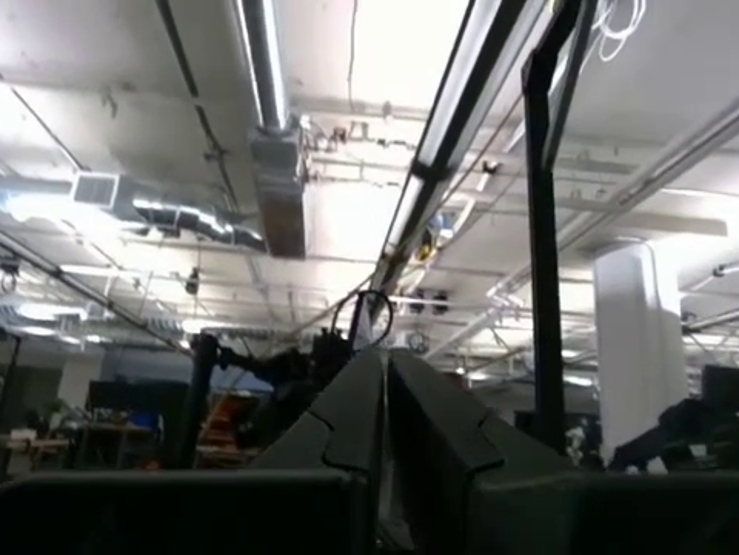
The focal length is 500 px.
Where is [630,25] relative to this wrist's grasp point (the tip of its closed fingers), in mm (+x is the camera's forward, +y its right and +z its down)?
(2169, 1151, -1138)

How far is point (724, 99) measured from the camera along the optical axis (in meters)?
2.663

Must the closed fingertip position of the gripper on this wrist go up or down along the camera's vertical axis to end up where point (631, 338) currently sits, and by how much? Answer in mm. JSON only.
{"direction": "down", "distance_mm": 420}

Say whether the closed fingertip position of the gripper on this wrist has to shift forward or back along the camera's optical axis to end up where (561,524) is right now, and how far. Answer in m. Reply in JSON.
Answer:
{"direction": "back", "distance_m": 0.070}

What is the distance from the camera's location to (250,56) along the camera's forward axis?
2.218 m

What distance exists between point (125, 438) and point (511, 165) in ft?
14.116

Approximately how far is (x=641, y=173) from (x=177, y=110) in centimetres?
283.2

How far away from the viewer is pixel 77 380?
491.9 cm

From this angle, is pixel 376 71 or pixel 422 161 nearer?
pixel 422 161

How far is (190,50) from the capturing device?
252.7 cm

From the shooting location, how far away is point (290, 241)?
3.819 m

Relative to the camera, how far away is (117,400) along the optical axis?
4.907 meters

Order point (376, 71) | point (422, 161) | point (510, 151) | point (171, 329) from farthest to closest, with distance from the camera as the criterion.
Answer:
1. point (171, 329)
2. point (510, 151)
3. point (376, 71)
4. point (422, 161)

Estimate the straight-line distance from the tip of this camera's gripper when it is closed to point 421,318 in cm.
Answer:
544.2

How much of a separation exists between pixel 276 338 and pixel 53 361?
7.652 ft

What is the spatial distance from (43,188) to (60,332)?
7.611ft

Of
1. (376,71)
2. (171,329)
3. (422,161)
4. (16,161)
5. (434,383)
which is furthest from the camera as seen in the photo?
(171,329)

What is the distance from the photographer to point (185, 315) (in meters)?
5.637

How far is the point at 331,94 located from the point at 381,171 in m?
0.727

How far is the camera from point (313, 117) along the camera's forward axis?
2922mm

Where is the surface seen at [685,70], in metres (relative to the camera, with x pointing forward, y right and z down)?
(2.520, 1.541, -1.012)

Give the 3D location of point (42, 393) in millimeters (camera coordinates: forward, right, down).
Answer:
(4714, -3243, 1151)

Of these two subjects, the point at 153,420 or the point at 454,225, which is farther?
the point at 153,420

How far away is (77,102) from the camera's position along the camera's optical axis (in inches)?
114.48

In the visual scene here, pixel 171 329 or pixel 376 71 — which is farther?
pixel 171 329

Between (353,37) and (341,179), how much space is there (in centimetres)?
113.0

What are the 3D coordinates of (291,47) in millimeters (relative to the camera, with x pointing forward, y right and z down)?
(2456, -388, -1141)
